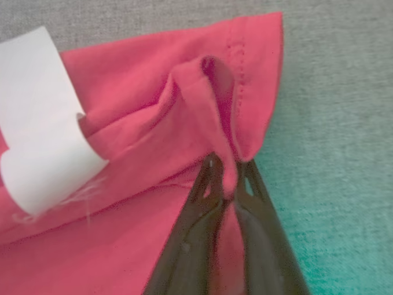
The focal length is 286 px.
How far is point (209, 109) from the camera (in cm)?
8.6
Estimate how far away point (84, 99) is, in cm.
9.7
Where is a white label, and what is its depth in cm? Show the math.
Pixel: (32, 120)
Opposite edges: (2, 135), (79, 100)
Size in pixels = √((79 − 2)² + (135 − 100)²) = 85 px
Actual size ≈ 2.7 cm
Distance = focal length × actual size / size in pixels = 286 × 2.7 / 85 = 9.1 cm
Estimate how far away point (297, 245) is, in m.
0.102
